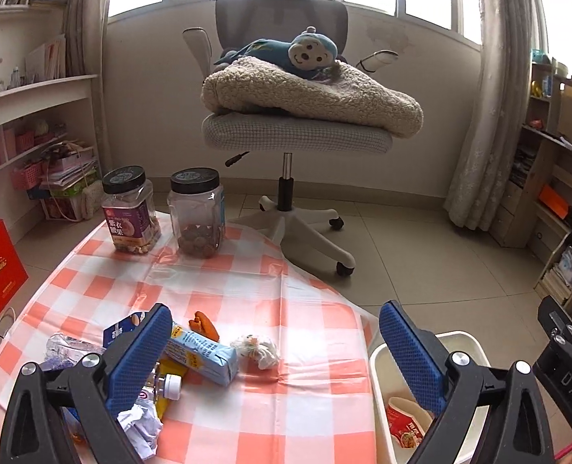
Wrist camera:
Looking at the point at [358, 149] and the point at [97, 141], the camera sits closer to the point at [358, 149].
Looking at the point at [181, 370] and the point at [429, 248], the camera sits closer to the point at [181, 370].
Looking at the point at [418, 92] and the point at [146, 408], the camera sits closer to the point at [146, 408].
